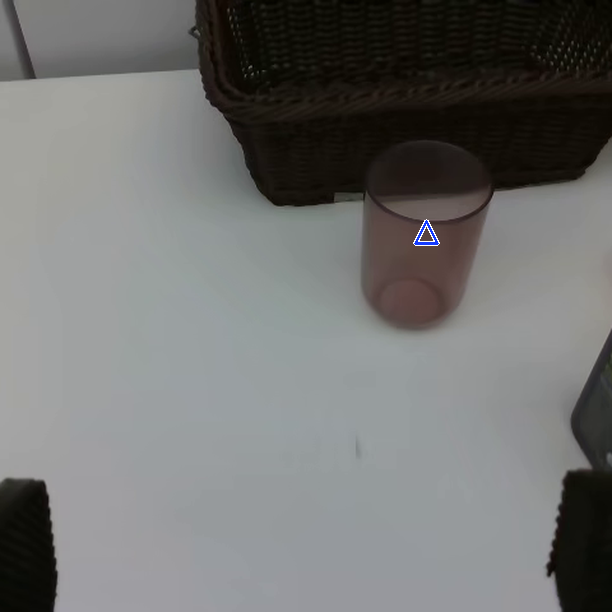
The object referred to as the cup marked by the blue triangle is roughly 11.3 cm long.
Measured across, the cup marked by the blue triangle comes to 6.4 cm.
